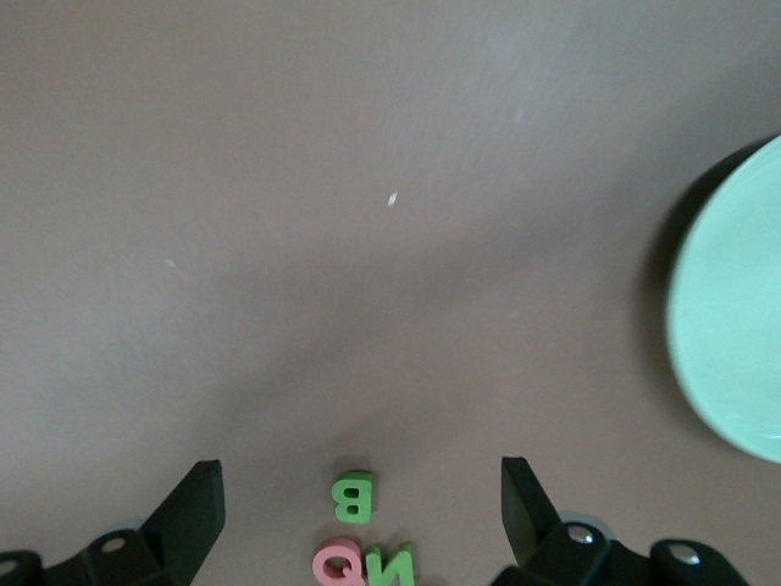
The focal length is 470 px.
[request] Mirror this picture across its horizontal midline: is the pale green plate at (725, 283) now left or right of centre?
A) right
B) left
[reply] A
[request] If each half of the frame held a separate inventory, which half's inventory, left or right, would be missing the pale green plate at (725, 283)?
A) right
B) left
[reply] B
